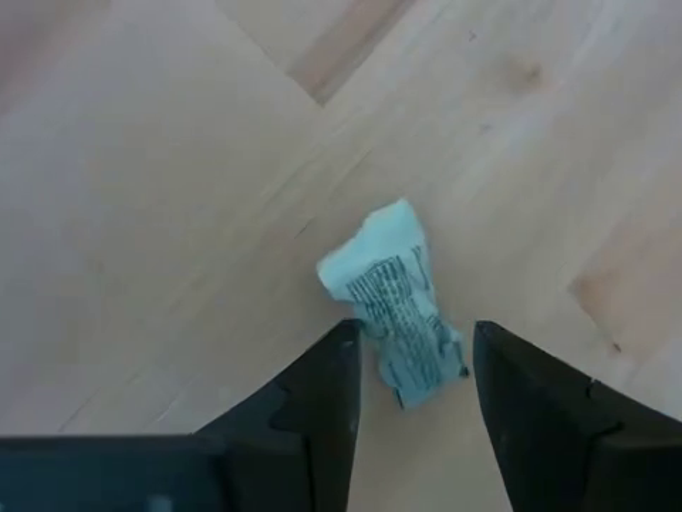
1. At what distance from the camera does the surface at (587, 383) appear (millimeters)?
71 millimeters
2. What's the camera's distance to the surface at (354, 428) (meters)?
0.091 meters
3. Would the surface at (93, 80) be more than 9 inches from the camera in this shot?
No
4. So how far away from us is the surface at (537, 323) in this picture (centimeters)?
13.2 centimeters
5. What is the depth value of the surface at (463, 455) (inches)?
5.2 inches
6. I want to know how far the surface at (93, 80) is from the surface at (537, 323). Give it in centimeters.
12.6 centimeters
